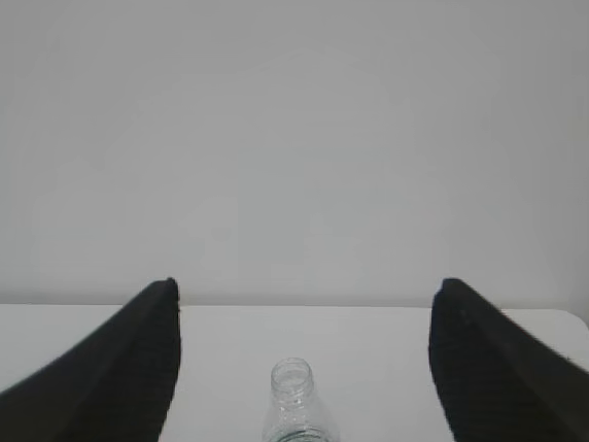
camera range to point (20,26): 54.8 centimetres
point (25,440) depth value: 6.5 centimetres
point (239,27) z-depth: 51.9 centimetres
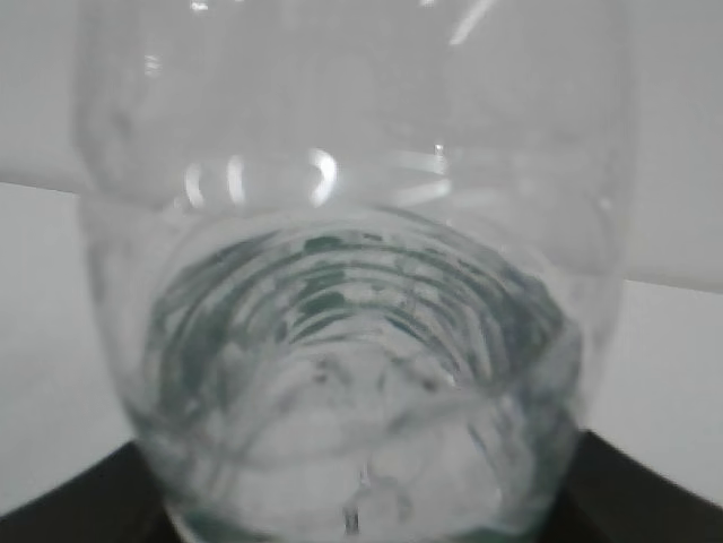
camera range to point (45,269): 51.6 centimetres
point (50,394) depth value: 37.3 centimetres
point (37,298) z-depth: 47.5 centimetres
